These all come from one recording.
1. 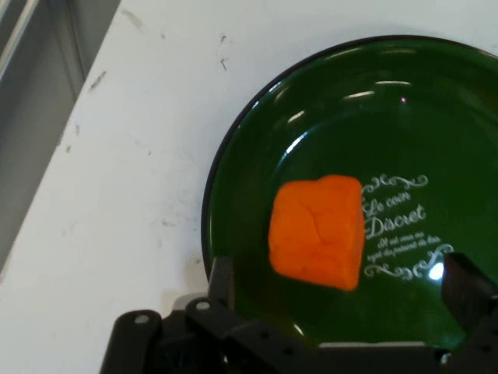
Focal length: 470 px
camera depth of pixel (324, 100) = 0.30 m.
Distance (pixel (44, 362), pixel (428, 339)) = 0.25 m.
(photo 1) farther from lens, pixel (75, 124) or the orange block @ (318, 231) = Pixel (75, 124).
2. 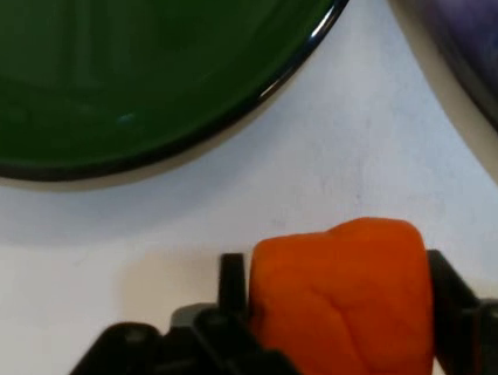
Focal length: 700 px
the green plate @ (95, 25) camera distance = 0.26 m.
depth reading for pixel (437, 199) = 0.25 m.
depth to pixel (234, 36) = 0.25 m.
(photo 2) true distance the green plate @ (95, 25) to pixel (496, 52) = 0.14 m.
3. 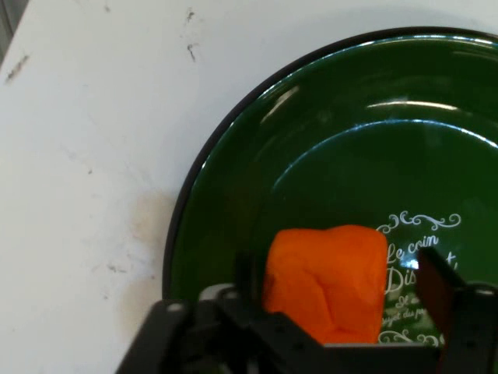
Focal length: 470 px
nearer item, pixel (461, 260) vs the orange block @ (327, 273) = The orange block @ (327, 273).
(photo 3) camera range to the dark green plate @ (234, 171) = 0.22 m.
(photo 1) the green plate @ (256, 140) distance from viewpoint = 0.30 m.
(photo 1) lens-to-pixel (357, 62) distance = 0.30 m.
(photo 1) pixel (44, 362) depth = 0.32 m.
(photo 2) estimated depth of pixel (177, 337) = 0.14 m.
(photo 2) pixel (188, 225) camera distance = 0.26 m.
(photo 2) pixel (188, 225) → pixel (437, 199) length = 0.09 m.
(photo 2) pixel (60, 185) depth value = 0.26 m.
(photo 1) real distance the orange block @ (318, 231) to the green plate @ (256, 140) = 0.08 m.
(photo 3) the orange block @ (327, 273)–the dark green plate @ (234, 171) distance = 0.07 m.
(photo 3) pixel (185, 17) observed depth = 0.26 m.
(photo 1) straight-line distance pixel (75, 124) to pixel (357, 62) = 0.21 m.
